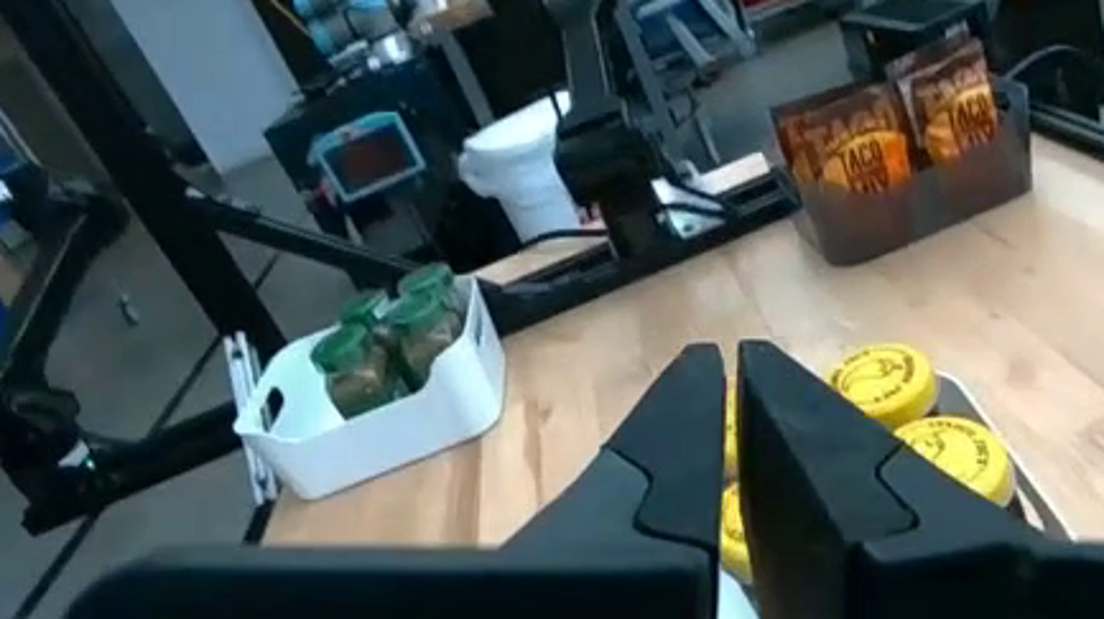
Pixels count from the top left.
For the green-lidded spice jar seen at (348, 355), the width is 4.8 cm.
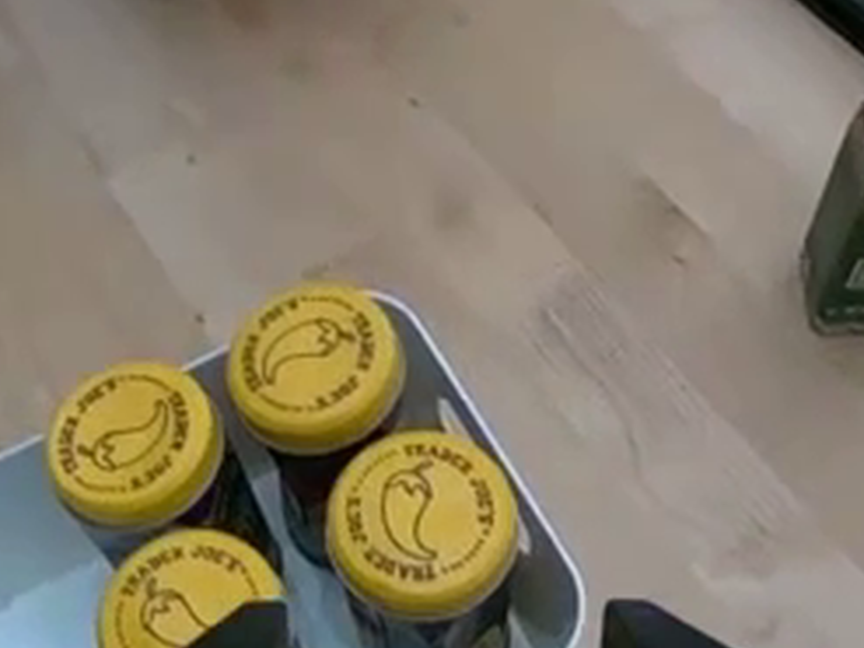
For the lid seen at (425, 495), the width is 4.7 cm.
